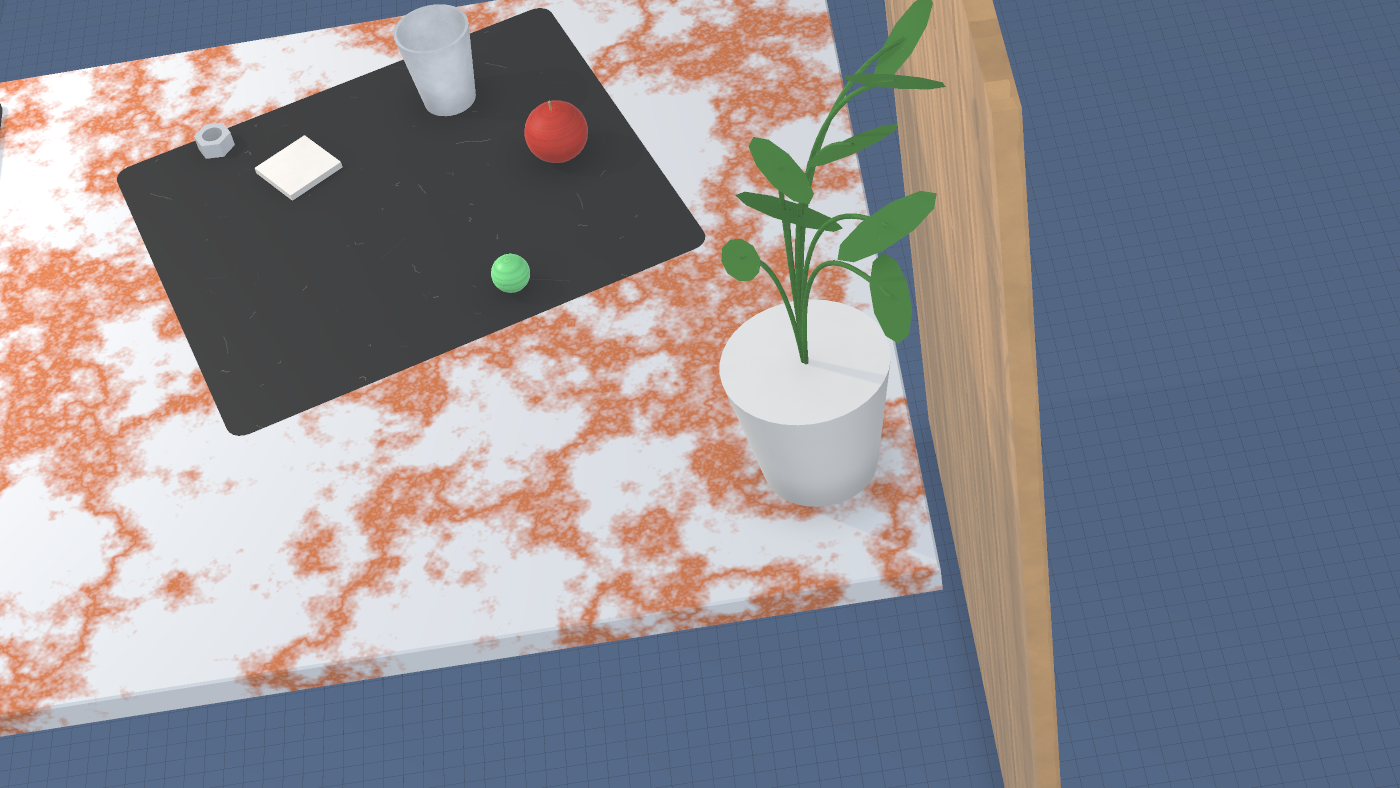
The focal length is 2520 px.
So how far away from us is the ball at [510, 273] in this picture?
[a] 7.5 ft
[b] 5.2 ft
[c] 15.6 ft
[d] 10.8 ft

a

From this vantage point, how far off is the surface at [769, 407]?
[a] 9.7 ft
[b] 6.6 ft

b

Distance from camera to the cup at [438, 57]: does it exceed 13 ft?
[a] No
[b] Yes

a

